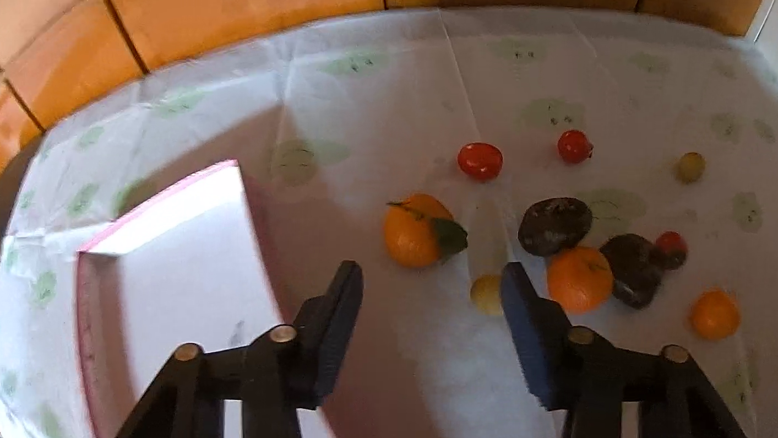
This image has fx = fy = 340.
[request] Quick one: in the image, is the red tomato at pixel x=480, y=161 right of the shallow pink-rimmed white box at pixel x=177, y=271 or left of it?
Options: right | left
[reply] right
[request] relative to the shallow pink-rimmed white box at pixel x=177, y=271, is the orange at pixel x=577, y=273 left or right in the picture?
Options: right | left
[reply] right
[request] Estimate the width of the red tomato at pixel x=480, y=161: is it above 7.2 cm?
Options: No | Yes
[reply] No
[request] If the robot picked up the orange at pixel x=577, y=273 and carried it over to the red tomato at pixel x=480, y=161, would it move up or down in the image?
Options: up | down
[reply] up
